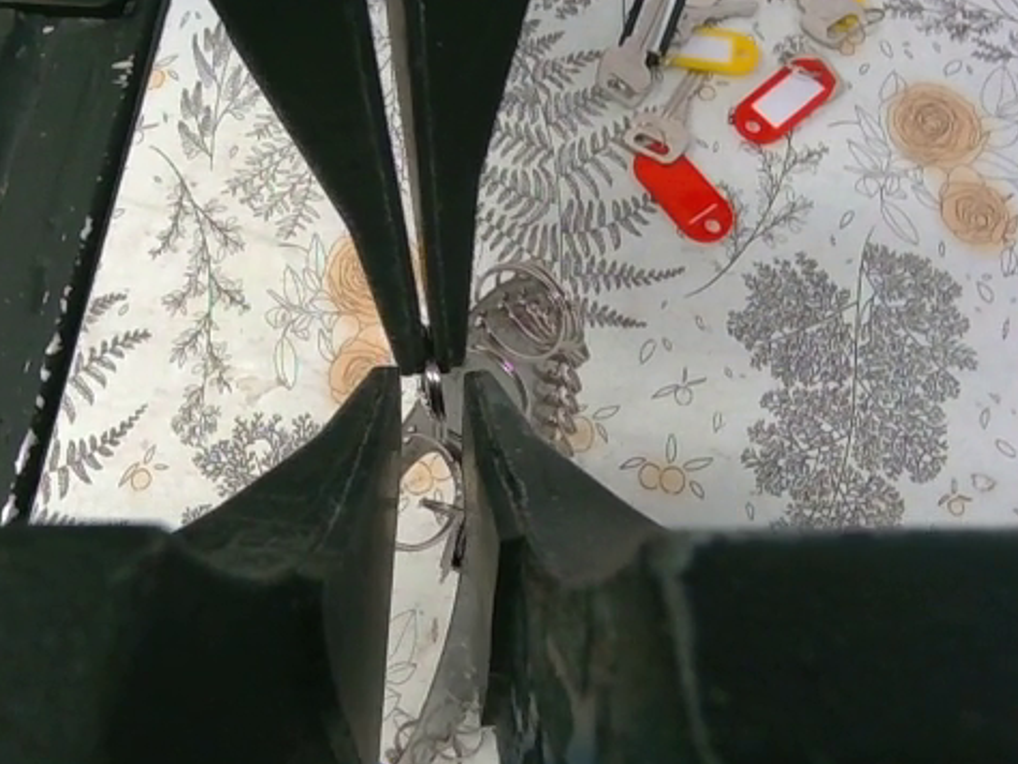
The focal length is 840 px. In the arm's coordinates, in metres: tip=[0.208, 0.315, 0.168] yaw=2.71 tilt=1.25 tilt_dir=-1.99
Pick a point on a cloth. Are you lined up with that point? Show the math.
Cloth: pixel (888, 353)
Spot straight below the gripper: (455, 504)
Offset right in the picture ≈ 0.161 m
Offset up in the picture ≈ 0.053 m
Picture right, in the arm's axes = (cos(yaw), sin(yaw)) = (cos(2.71), sin(2.71)) = (-0.908, 0.418)
Picture up, in the arm's axes = (-sin(yaw), cos(yaw)) = (-0.418, -0.908)
Move = offset right × picture right + offset up × picture up = 0.161 × (-0.908, 0.418) + 0.053 × (-0.418, -0.908) = (-0.168, 0.019) m
New position = tip + move = (0.208, 0.315) + (-0.168, 0.019) = (0.040, 0.334) m
Length of the move = √((-0.168)² + 0.019²) = 0.169 m
Lined up (within 0.02 m)? 0.169 ≥ 0.02, so no
